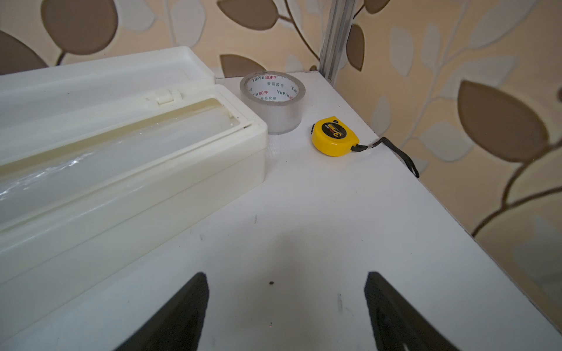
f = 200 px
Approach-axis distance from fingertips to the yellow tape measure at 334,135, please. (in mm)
205 millimetres.
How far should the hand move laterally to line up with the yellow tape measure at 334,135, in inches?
Right: 2.7 inches.
